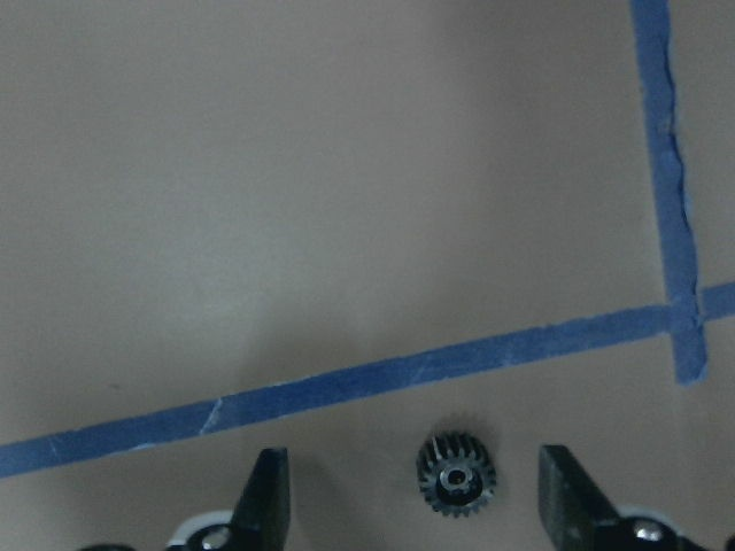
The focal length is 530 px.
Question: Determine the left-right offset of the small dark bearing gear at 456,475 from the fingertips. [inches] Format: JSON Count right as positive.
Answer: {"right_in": 0.5}

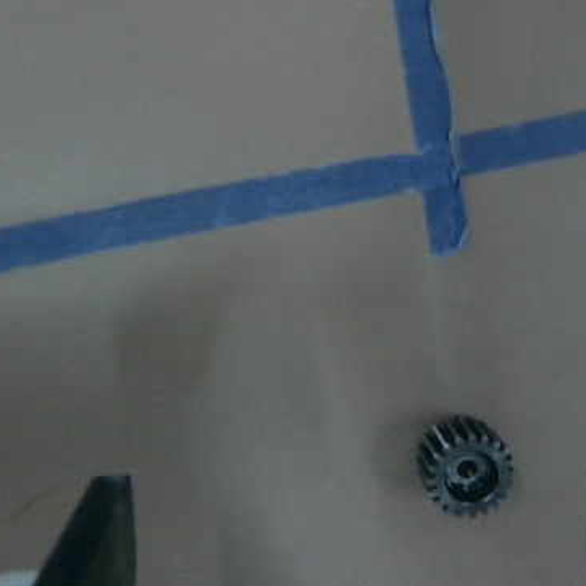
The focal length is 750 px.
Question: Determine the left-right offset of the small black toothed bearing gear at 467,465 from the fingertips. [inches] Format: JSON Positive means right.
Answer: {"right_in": 1.1}

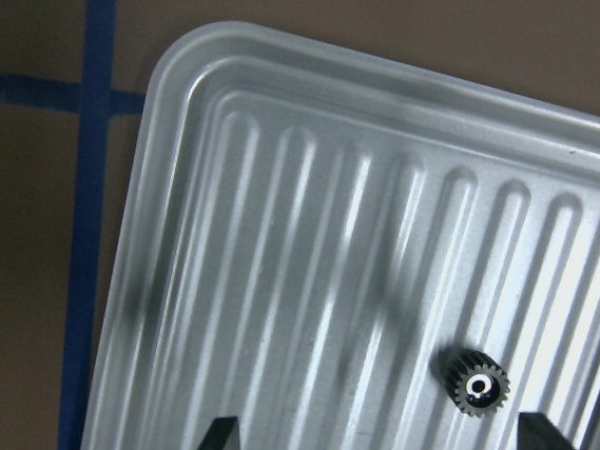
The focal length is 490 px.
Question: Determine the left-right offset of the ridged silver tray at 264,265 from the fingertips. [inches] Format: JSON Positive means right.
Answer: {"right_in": -1.5}

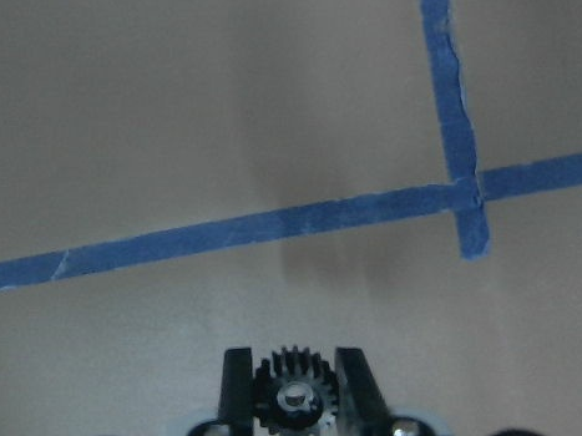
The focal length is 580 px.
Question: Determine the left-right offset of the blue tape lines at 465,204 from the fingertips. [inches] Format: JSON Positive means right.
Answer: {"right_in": 2.2}

